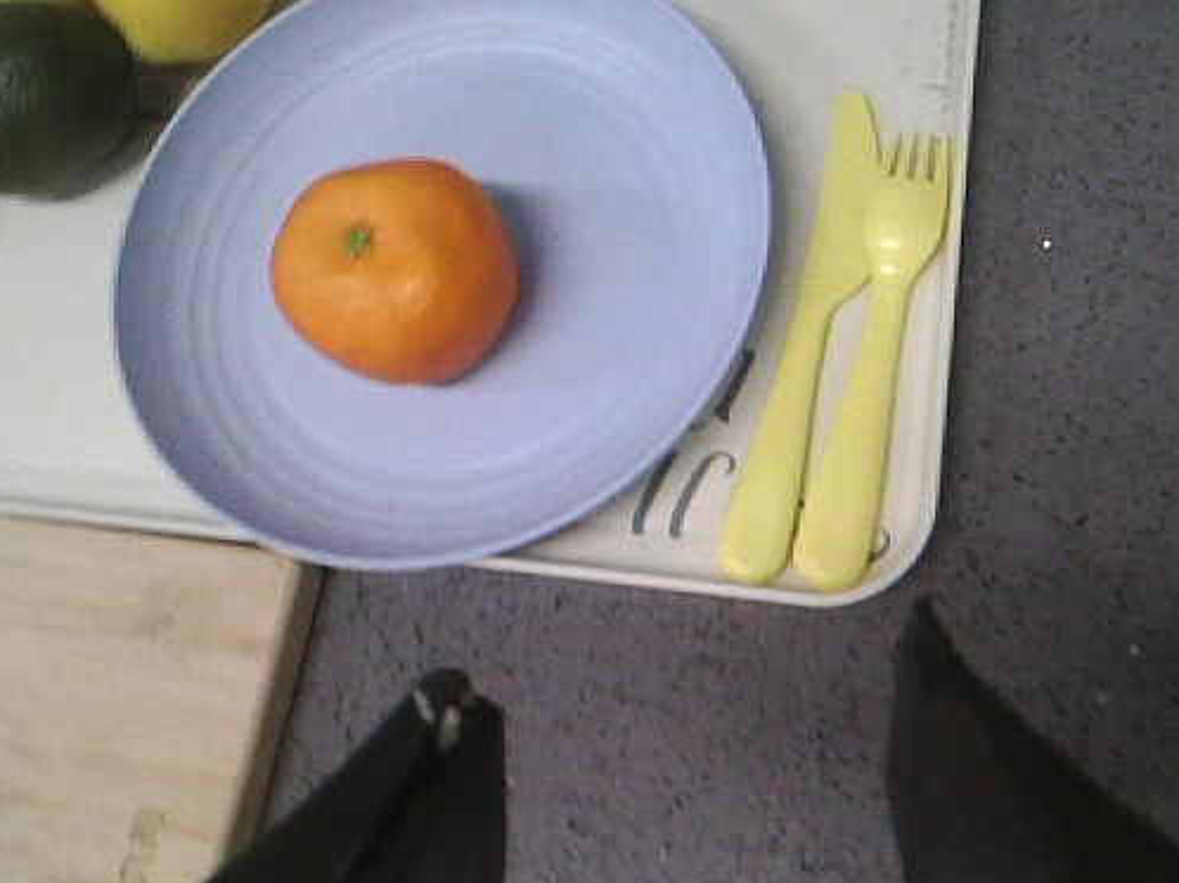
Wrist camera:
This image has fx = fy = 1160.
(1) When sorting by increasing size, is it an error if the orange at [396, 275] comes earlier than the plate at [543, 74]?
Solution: No.
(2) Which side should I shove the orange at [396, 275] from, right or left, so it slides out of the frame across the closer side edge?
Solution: Right.
